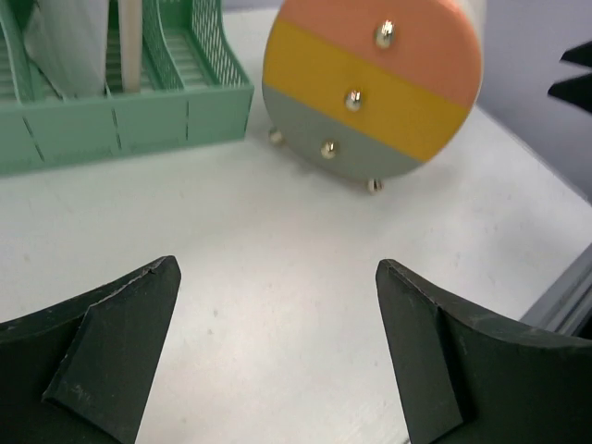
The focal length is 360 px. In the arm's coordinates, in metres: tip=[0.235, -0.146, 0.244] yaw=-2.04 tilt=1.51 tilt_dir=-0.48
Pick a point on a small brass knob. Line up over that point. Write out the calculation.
Small brass knob: at (385, 32)
Where the gripper would land: (221, 387)
Gap right in the picture ≈ 0.098 m
Gap up in the picture ≈ 0.267 m
Picture right, in the arm's axes = (cos(yaw), sin(yaw)) = (cos(-2.04), sin(-2.04)) = (-0.452, -0.892)
Picture up, in the arm's axes = (-sin(yaw), cos(yaw)) = (0.892, -0.452)
Move = gap right × picture right + gap up × picture up = 0.098 × (-0.452, -0.892) + 0.267 × (0.892, -0.452) = (0.194, -0.208) m
New position = tip + move = (0.235, -0.146) + (0.194, -0.208) = (0.429, -0.354) m
Distance to move = √(0.194² + (-0.208)²) = 0.284 m
Lined up already (within 0.02 m)? 0.284 ≥ 0.02, so no
